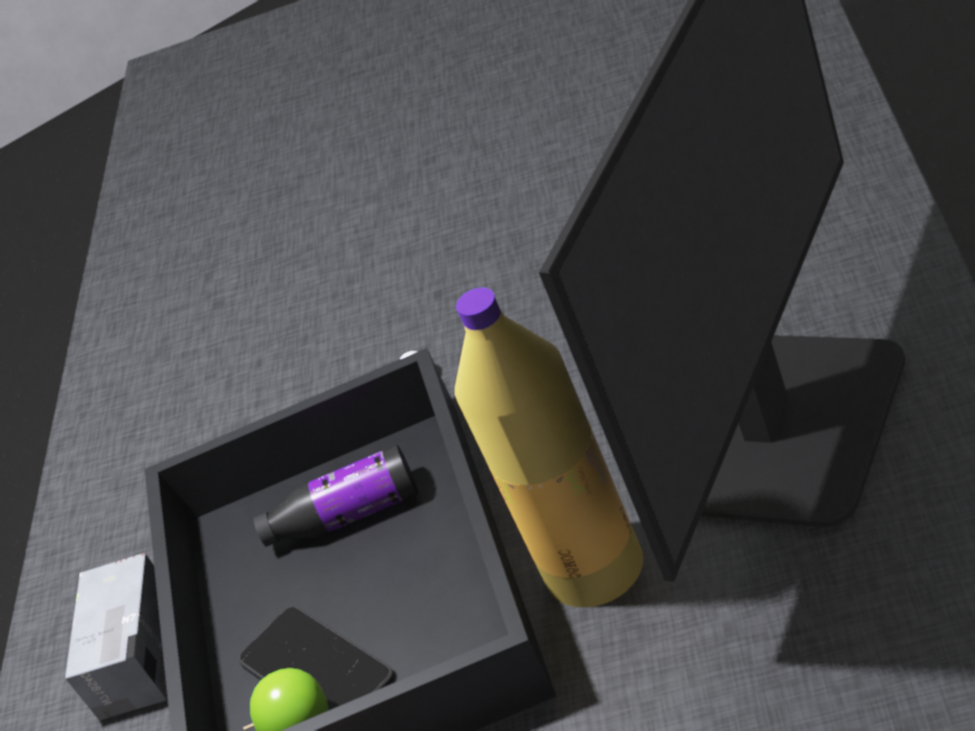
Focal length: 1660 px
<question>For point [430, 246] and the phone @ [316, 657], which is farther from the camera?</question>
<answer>point [430, 246]</answer>
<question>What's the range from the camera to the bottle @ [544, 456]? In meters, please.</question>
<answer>1.29</answer>
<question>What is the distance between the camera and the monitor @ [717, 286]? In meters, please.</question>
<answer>1.31</answer>
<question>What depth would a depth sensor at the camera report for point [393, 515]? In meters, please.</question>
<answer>1.56</answer>
